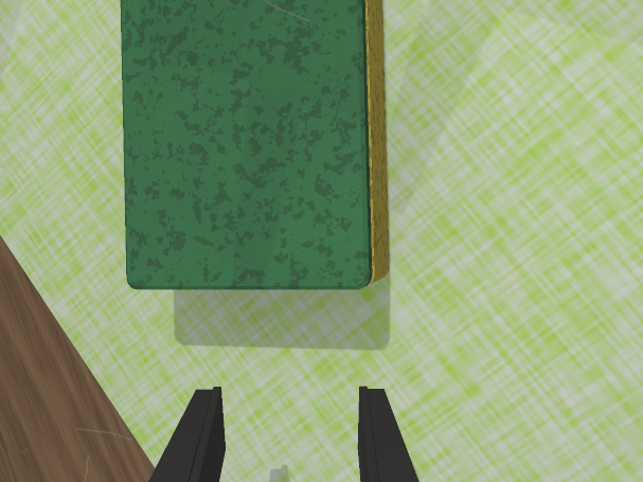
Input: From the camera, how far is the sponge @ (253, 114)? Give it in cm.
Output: 14.5 cm.
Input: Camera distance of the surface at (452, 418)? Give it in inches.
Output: 6.6 in.
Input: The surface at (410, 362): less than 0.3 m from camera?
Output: Yep.
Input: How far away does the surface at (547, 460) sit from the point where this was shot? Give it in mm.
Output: 161 mm.
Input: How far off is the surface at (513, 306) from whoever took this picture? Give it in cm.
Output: 16.3 cm.
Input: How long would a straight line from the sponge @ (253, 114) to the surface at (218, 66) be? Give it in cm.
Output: 1.5 cm.
